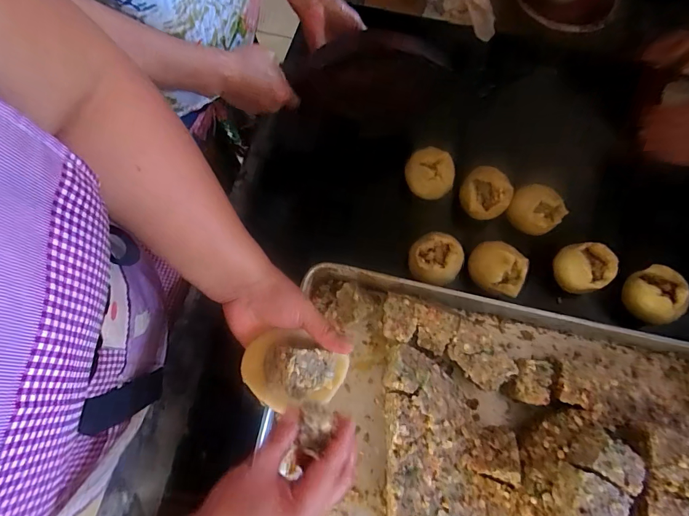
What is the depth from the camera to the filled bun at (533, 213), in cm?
57.6
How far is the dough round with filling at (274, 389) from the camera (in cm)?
39.7
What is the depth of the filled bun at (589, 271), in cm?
56.2
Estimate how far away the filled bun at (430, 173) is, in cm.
59.3
